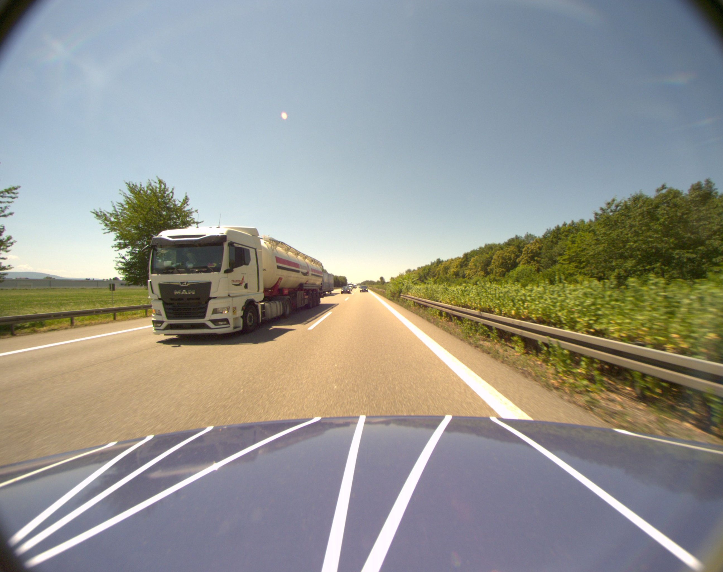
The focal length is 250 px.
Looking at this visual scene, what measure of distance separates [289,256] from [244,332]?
22.3 ft

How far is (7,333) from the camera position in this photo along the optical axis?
35.6 ft

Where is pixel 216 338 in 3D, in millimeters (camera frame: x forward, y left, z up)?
(7617, 4378, -1477)

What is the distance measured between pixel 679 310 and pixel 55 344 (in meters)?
15.2

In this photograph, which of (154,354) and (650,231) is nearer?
(154,354)

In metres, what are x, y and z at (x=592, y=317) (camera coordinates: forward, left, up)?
(3.98, -3.59, -0.45)

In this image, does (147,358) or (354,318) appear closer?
(147,358)

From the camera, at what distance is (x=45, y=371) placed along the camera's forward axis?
5.50 metres

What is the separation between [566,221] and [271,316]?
222 feet

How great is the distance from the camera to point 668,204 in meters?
26.5

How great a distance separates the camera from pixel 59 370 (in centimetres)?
551

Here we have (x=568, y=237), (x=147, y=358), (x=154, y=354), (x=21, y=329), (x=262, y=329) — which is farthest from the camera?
(x=568, y=237)

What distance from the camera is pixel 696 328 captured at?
279 cm

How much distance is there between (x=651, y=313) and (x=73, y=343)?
14.3 m

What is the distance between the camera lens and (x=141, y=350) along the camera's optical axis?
7.24 metres

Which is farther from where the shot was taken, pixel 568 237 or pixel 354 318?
pixel 568 237

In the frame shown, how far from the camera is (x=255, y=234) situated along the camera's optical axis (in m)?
9.69

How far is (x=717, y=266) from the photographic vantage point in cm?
2539

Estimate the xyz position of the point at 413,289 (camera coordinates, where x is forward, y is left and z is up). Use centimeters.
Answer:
(1834, -368, -2)

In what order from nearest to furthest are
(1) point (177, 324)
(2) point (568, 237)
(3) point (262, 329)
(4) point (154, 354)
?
(4) point (154, 354)
(1) point (177, 324)
(3) point (262, 329)
(2) point (568, 237)

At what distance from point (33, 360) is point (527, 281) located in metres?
46.4

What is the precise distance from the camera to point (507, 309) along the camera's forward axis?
19.2ft

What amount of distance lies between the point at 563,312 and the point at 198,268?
30.2 feet
